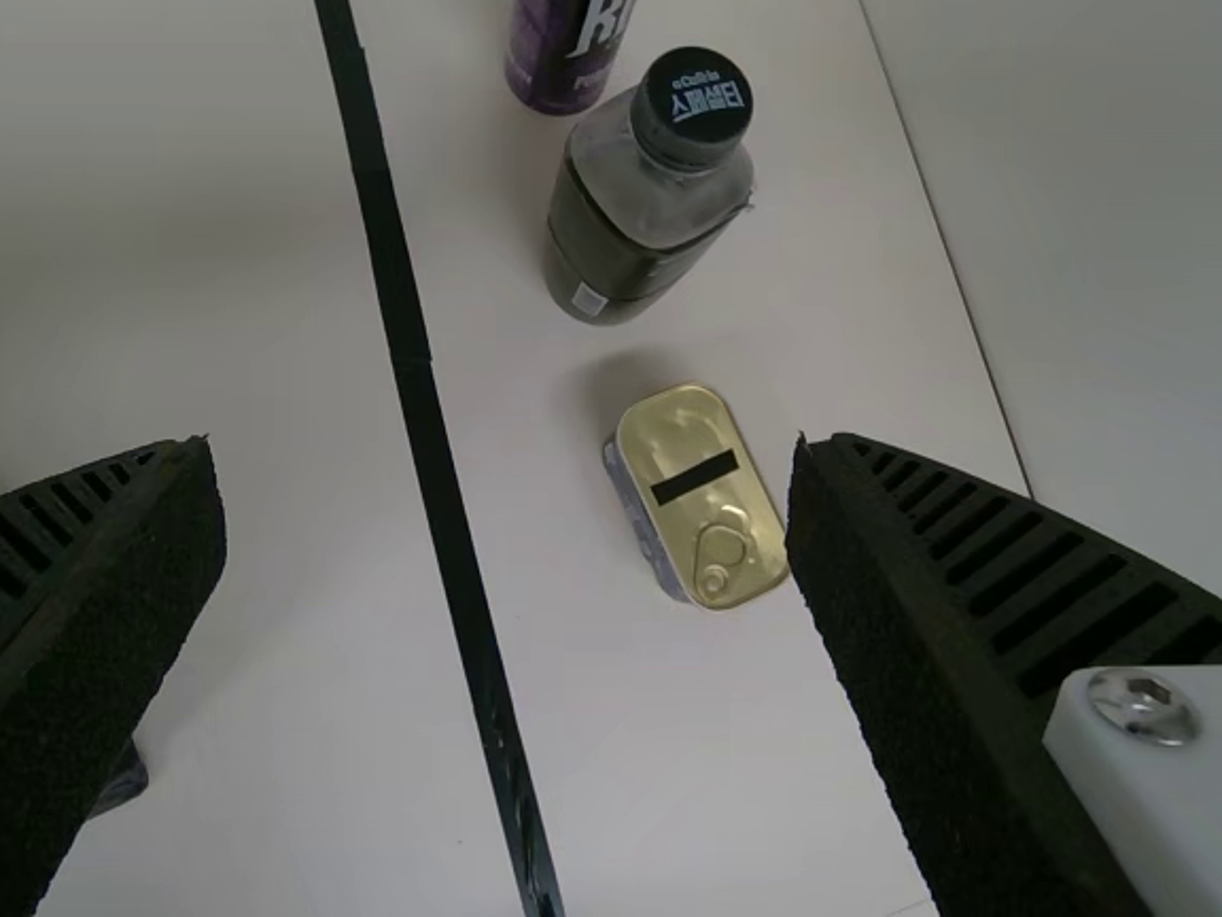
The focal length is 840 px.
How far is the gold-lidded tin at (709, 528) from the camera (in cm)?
37.3
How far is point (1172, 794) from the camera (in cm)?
5.4
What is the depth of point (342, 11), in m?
0.451
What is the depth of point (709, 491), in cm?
37.9
